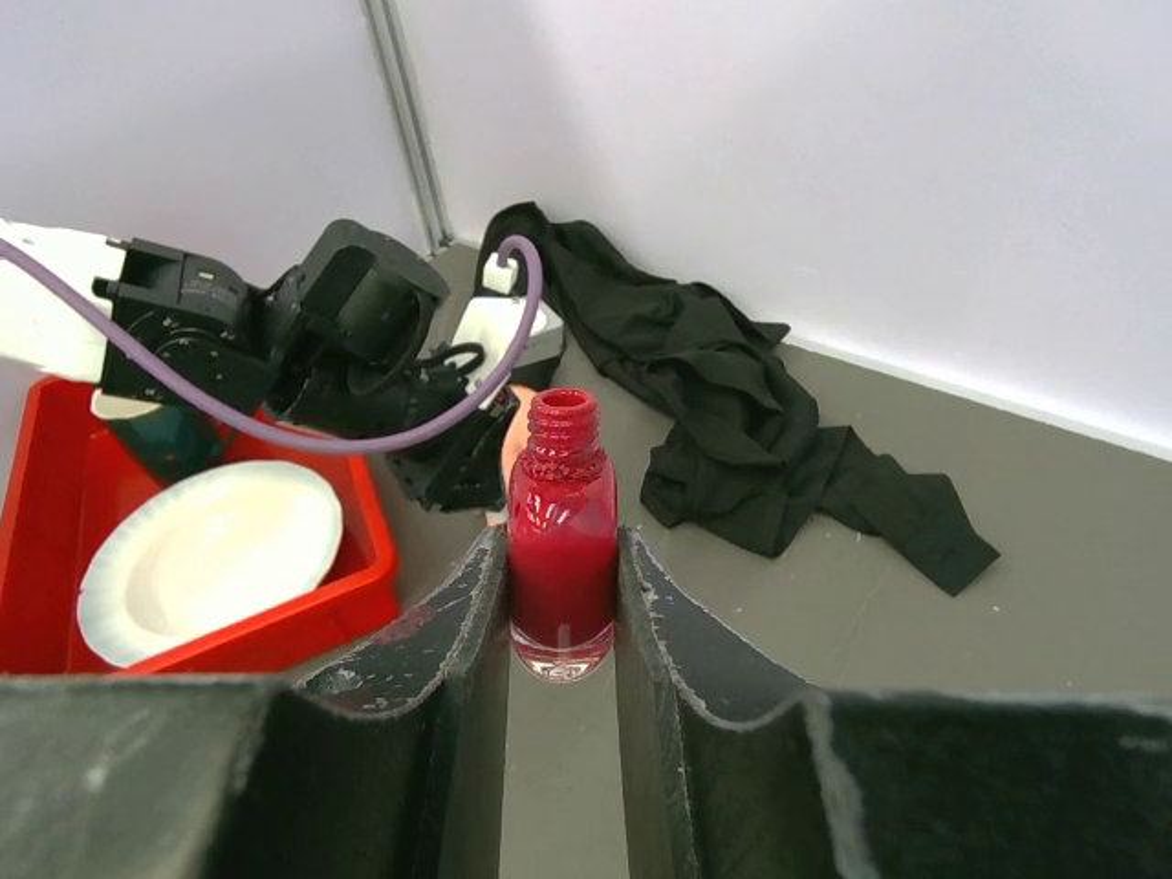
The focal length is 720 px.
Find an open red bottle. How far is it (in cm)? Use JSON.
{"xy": [561, 495], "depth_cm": 12.3}
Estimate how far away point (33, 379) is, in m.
0.737
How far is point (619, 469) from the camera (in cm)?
67.0
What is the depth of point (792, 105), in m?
0.660
